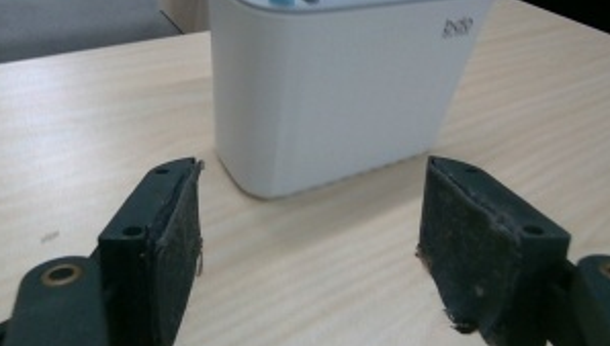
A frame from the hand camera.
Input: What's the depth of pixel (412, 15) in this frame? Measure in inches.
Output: 8.3 in
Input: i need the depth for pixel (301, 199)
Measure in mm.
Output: 256 mm
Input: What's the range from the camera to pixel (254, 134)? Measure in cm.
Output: 22.2 cm
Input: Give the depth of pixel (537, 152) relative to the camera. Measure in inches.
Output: 12.8 in
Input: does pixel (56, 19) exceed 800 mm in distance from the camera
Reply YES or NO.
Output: YES
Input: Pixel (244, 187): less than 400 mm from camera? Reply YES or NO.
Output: YES
